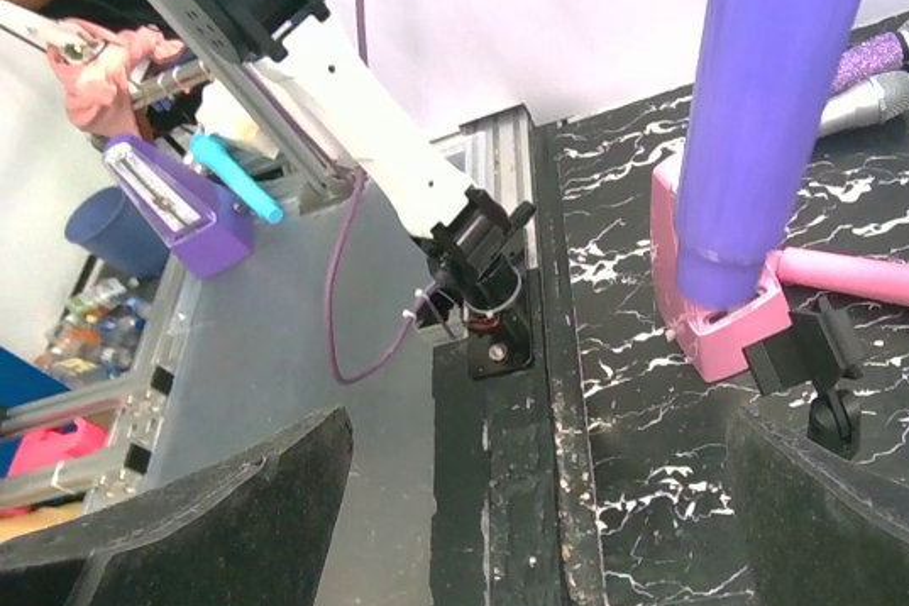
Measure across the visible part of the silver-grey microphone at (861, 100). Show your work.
Actual span ≈ 4.2 cm
Endpoints: (856, 85), (870, 126)
Span in pixels = √((870 − 856)² + (126 − 85)²) = 43 px
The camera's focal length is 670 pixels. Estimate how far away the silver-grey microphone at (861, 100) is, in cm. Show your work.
Distance = focal length × actual span ÷ span in pixels = 670 × 4.2 ÷ 43 = 65.4 cm
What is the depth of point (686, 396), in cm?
58.6
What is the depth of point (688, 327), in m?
0.55
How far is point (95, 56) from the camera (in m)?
1.23
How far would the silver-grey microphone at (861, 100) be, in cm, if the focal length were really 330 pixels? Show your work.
Distance = focal length × actual span ÷ span in pixels = 330 × 4.2 ÷ 43 = 32.2 cm
